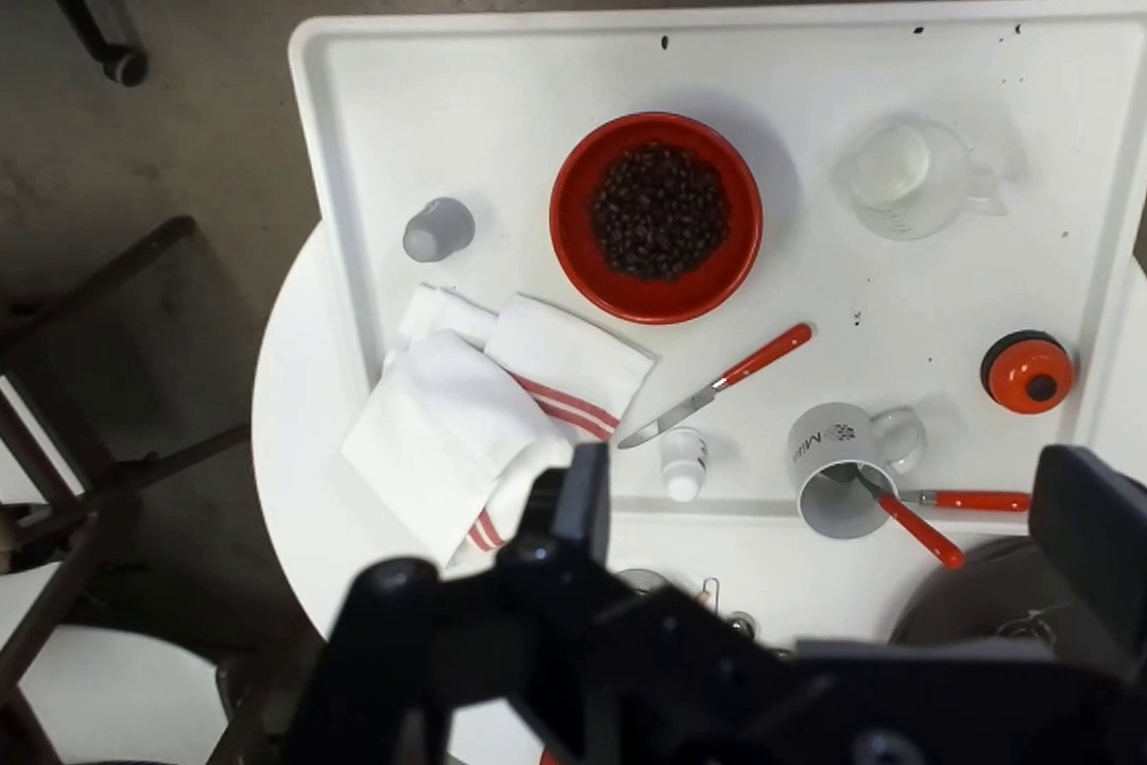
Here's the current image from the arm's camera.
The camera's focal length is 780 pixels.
The gripper is over the grey cup and must go to the white bottle at pixel x=684, y=464. Which way across the image should it move, left or right?

Right.

Reading the picture as a north-up map, is the grey cup further south than the white bottle at pixel x=684, y=464?

No.

On a mirror-reversed display of this view, which side of the orange timer would the white bottle at pixel x=684, y=464 show up on, left or right?

Right.

Say the orange timer is blown rightward. Does it drift toward the edge or the middle of the image?

The edge.

A curtain is lowered over the photo from its top edge. Which of the white bottle at pixel x=684, y=464 or the grey cup gets covered first?

The grey cup.

